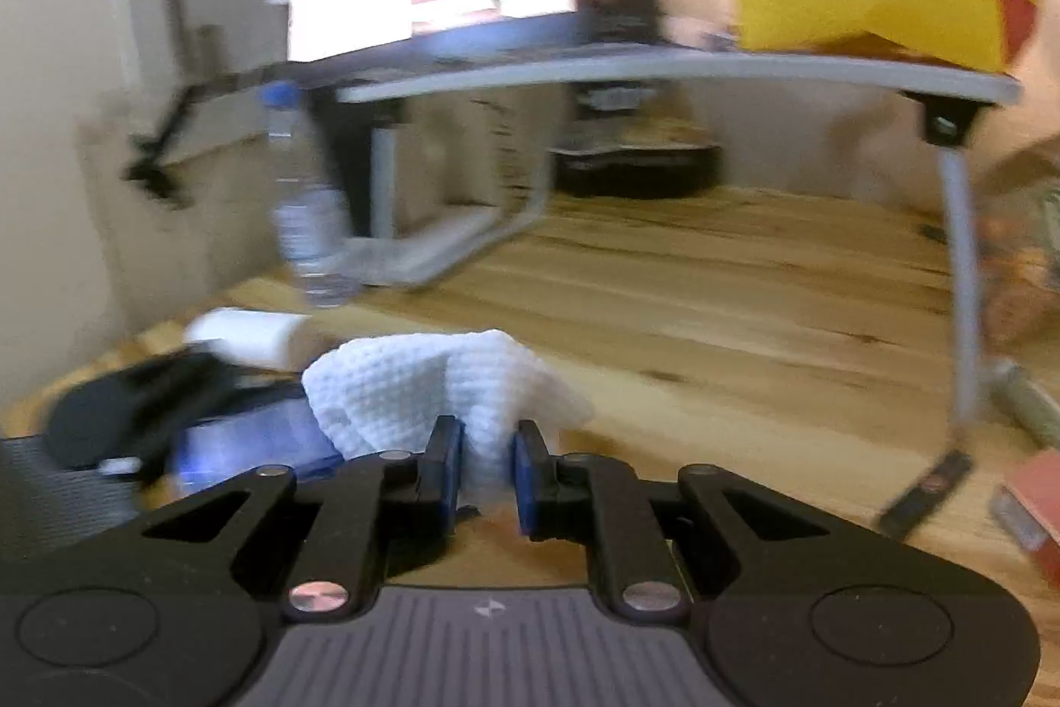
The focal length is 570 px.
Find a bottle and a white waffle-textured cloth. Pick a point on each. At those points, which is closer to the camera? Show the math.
Bottle: at (310, 211), depth ≈ 51.3 cm
White waffle-textured cloth: at (377, 394), depth ≈ 13.4 cm
Comparison: 13.4 < 51.3
Closer: white waffle-textured cloth
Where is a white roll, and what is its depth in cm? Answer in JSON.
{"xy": [255, 339], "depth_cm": 44.2}
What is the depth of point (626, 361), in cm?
39.4
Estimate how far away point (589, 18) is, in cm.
34.0
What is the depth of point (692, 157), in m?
0.69
